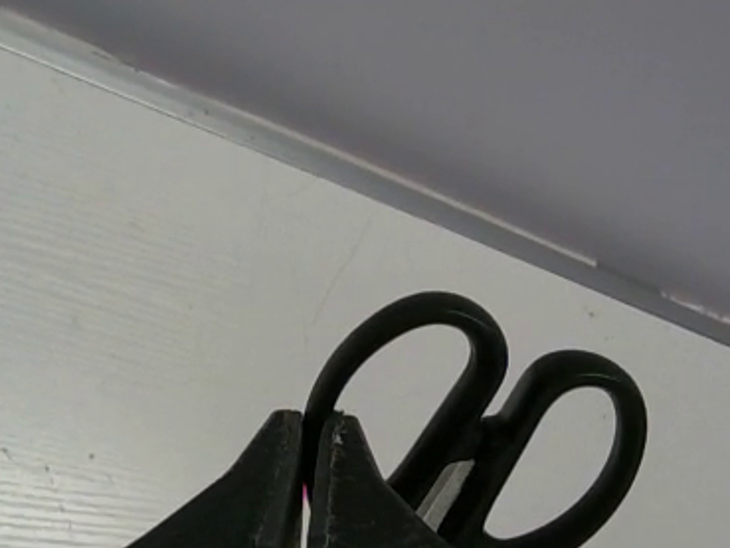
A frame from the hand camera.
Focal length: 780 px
Query: In terms of distance to the camera, which is greater: the spot at pixel (327, 206) or the spot at pixel (66, 331)?
1) the spot at pixel (66, 331)
2) the spot at pixel (327, 206)
Result: 2
Query: Camera-to-spot at pixel (90, 315) range?
1) 369 millimeters
2) 534 millimeters
3) 255 millimeters
4) 177 millimeters
Result: 1
Query: From the viewpoint of this shot, is the spot at pixel (202, 450) under 210 millimeters away?
1) No
2) Yes
Result: 1
Query: For this image, determine the depth of the metal strip near (319, 151).
1) 912 millimeters
2) 500 millimeters
3) 1661 millimeters
4) 3026 millimeters
Result: 2
Query: So how far away from us is the spot at pixel (363, 422) in this picture?
1) 436 millimeters
2) 245 millimeters
Result: 1
